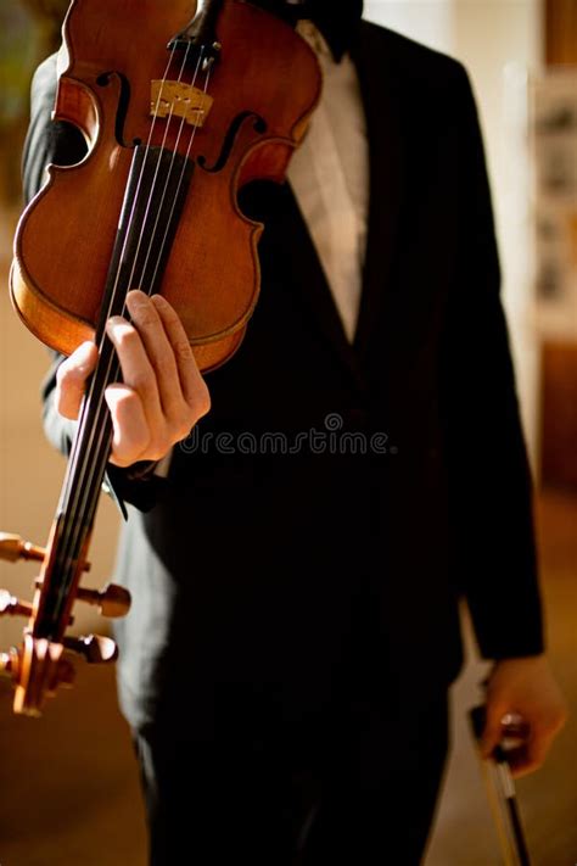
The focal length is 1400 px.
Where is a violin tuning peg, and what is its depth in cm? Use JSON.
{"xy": [107, 599], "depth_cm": 92.2}
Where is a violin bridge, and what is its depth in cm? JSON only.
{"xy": [179, 101], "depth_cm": 96.5}
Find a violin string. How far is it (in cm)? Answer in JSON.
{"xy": [89, 450], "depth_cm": 87.7}
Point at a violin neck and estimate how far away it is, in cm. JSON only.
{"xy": [96, 419], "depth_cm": 87.5}
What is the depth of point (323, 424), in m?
1.137
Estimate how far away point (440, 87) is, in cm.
123.2
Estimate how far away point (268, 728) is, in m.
1.172
